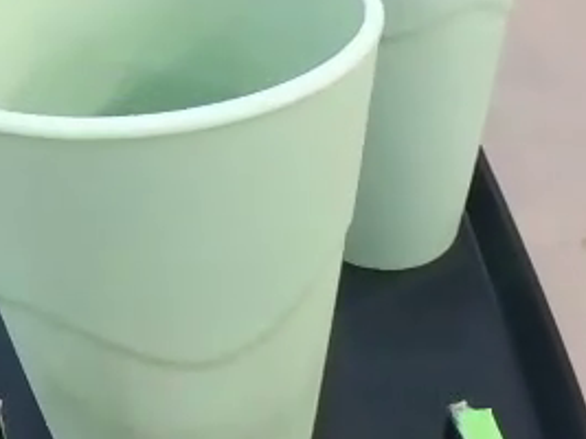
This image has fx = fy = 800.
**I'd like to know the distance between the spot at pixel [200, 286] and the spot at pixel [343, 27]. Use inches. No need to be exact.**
About 2 in.

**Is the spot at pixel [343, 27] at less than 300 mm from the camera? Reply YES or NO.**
YES.

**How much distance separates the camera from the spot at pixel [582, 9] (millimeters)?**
About 519 mm.

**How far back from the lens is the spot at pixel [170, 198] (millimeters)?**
About 113 mm.

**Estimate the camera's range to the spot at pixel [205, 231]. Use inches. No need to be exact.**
About 5 in.

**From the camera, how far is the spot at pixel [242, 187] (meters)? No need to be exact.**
About 0.12 m.

